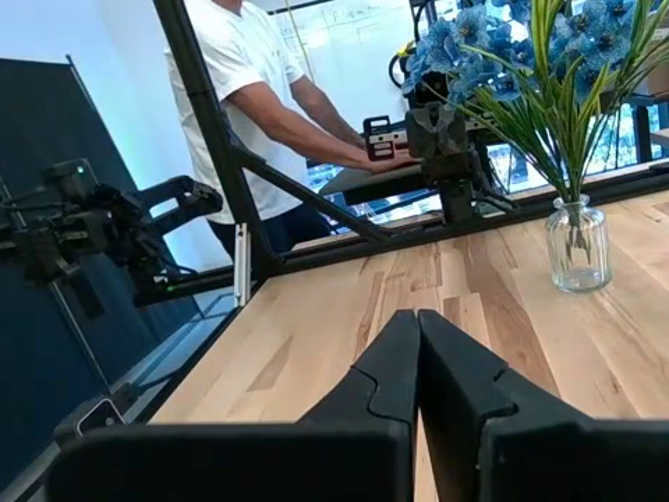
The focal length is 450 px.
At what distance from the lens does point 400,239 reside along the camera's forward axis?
77.4cm

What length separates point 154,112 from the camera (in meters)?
3.159

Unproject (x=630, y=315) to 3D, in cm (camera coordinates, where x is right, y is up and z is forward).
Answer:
(27.7, -6.1, 39.7)

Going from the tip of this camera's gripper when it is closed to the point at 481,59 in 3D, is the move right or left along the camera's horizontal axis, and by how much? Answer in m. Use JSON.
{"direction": "right", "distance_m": 0.101}

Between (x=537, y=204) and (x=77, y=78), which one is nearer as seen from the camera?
(x=537, y=204)

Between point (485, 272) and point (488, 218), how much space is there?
0.180 meters

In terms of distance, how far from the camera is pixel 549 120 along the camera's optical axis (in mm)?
385

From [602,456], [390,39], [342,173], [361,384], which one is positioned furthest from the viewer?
[390,39]

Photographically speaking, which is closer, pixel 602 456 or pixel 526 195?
pixel 602 456

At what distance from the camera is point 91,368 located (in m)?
2.404

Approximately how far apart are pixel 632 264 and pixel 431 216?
0.385m

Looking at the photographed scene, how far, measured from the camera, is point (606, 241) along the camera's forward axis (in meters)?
0.448

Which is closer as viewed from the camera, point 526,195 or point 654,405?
point 654,405

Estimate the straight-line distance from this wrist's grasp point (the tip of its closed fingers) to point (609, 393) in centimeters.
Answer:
29.4

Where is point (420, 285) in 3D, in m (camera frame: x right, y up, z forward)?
(0.118, -0.046, 0.610)

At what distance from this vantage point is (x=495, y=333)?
1.451 ft

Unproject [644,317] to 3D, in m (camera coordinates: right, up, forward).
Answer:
(0.285, -0.061, 0.388)

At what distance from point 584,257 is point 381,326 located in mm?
237

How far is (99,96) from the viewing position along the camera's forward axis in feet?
9.606

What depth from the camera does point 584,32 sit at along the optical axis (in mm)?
343

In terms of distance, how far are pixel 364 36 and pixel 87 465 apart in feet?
11.151

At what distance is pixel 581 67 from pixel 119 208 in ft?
2.445

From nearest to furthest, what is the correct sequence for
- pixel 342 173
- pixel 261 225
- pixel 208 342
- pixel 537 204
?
pixel 208 342, pixel 537 204, pixel 261 225, pixel 342 173

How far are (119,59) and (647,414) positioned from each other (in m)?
3.508

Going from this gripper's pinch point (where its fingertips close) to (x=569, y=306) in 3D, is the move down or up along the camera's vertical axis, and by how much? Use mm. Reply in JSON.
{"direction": "down", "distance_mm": 38}

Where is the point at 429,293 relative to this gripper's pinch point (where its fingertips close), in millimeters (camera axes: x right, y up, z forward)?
(103, -36, 469)

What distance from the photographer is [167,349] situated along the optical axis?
117.68 inches
